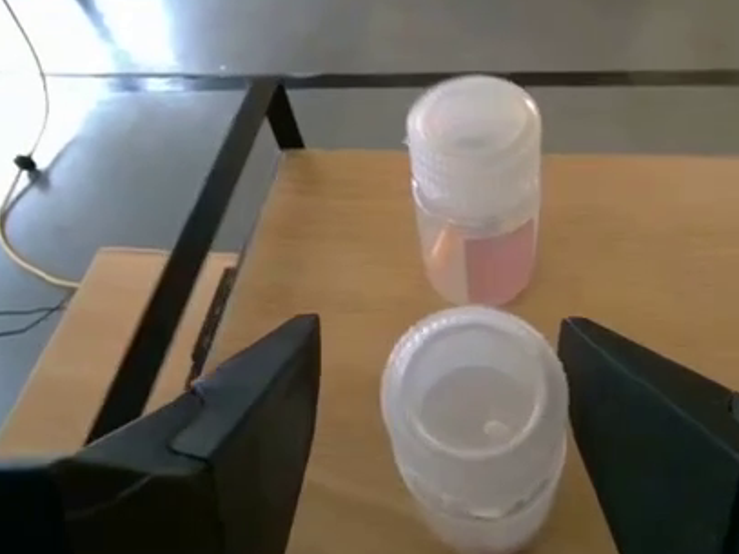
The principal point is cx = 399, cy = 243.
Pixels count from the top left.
how far is the bottle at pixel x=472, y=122 from the camera along each axis (x right, y up, z backward)? give three numbers in meters.
[0.018, 0.029, -0.140]

